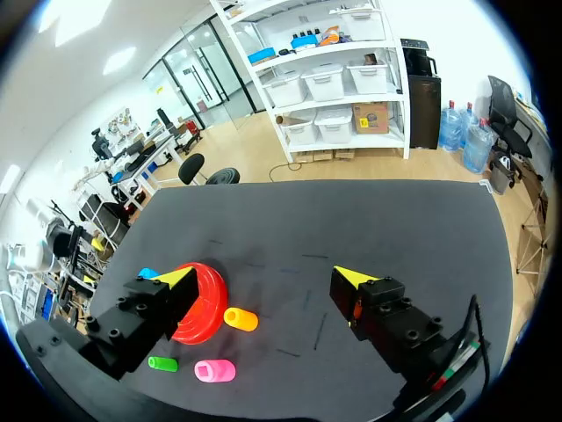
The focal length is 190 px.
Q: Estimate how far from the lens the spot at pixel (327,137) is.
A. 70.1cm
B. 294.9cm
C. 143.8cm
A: C. 143.8cm
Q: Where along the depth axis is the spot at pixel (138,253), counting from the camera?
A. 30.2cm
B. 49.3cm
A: B. 49.3cm
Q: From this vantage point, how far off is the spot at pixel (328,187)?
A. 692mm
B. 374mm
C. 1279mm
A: B. 374mm
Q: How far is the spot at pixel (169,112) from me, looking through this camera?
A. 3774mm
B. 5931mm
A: A. 3774mm
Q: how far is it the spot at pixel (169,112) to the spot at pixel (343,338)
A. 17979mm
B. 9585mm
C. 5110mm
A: C. 5110mm
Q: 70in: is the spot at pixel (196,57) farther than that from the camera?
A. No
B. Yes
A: B. Yes
